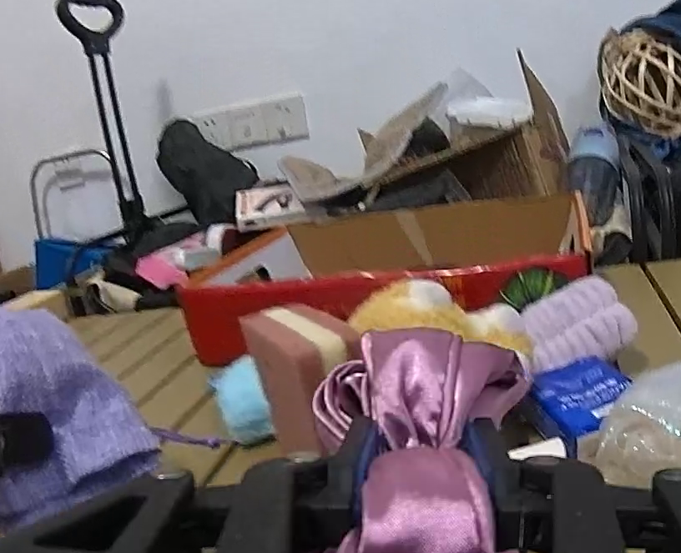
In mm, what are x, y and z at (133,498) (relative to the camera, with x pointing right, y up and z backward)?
(-32, -33, -85)

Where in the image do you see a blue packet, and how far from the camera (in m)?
(576, 392), 0.307 m

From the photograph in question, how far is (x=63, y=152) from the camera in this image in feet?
4.72

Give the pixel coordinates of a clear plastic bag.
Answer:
(666, 422)

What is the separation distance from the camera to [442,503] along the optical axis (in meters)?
0.09

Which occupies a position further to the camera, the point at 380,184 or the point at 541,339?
the point at 380,184

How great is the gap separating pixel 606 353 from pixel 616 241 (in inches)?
12.32

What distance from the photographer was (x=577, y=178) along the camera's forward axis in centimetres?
74.1

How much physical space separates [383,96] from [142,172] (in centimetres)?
58.8

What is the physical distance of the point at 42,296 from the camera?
814mm

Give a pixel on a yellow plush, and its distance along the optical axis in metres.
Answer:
[413,304], 0.298 metres

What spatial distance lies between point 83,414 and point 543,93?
31.07 inches

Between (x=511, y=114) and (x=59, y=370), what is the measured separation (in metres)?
0.72

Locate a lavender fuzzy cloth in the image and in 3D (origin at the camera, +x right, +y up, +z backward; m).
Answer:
(578, 329), at (0.144, -0.033, -0.357)

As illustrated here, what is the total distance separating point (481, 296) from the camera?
1.403 ft

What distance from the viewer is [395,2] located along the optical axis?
1136 mm

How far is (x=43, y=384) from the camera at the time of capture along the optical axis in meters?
0.23

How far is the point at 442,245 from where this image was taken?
0.67m

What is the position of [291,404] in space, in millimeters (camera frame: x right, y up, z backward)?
(-22, -57, -274)

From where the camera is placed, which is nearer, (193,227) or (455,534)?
(455,534)

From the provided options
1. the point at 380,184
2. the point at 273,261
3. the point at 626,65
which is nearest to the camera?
the point at 273,261
